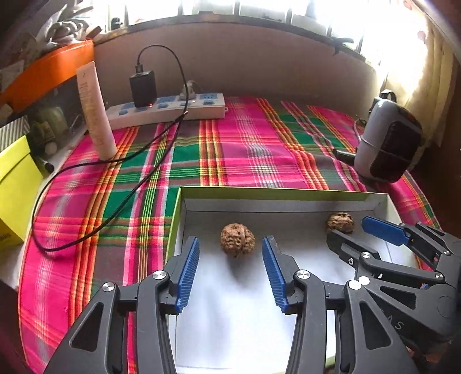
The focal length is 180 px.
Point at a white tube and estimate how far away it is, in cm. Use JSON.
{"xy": [101, 135], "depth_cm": 18.7}
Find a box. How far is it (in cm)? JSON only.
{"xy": [232, 327], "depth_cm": 10.6}
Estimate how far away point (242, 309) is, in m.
0.12
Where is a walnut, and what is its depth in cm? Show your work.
Location: (237, 239)
Opposite edges: (220, 245), (252, 234)
Apparent size = √((252 − 220)² + (245 − 234)²) = 34 px
Physical size ≈ 2.6 cm
Depth = focal length × physical size / apparent size = 180 × 2.6 / 34 = 13.8 cm
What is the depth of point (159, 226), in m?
0.16
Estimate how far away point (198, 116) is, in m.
0.28
